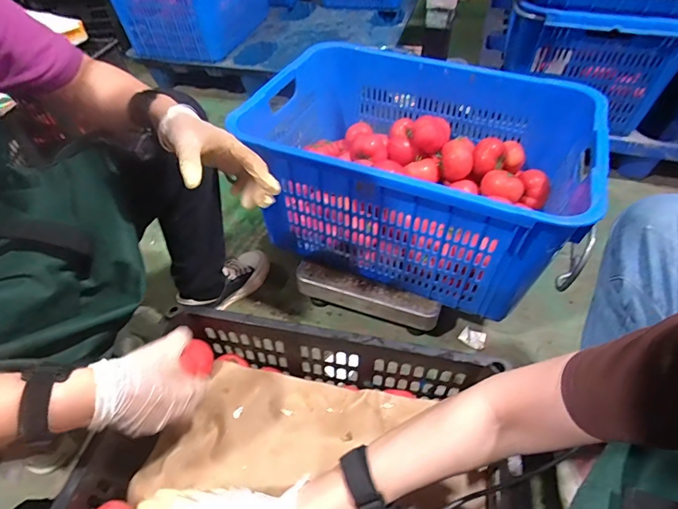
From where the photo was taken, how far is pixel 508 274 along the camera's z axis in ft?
2.229

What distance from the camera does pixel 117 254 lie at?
0.616 metres

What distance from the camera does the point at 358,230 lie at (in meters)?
0.761

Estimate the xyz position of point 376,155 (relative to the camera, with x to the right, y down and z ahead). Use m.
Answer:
(0.081, -0.212, 0.862)

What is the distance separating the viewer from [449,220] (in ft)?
2.085

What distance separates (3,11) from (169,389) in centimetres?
52.4

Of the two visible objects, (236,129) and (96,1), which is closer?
(236,129)

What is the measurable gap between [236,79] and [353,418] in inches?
54.53

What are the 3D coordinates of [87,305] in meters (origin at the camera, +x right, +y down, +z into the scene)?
(-0.389, 0.079, 0.624)

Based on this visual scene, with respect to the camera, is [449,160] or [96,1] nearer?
[449,160]

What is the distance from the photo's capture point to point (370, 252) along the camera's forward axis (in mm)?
798

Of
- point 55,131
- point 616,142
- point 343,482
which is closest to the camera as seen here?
point 343,482

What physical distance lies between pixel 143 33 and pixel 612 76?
1.538m

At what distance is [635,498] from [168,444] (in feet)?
1.928

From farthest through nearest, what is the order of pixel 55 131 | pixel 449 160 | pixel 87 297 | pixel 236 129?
1. pixel 55 131
2. pixel 449 160
3. pixel 236 129
4. pixel 87 297

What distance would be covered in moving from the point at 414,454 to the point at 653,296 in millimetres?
355

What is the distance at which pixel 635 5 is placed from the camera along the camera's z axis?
34.01 inches

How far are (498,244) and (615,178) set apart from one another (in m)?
0.717

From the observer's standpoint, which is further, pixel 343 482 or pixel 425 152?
pixel 425 152

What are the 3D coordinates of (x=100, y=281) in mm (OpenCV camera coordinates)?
(-367, 42, 623)

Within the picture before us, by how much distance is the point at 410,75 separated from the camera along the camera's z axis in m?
0.901

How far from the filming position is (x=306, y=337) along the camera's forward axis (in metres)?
0.591

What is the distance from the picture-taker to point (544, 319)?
89.6cm
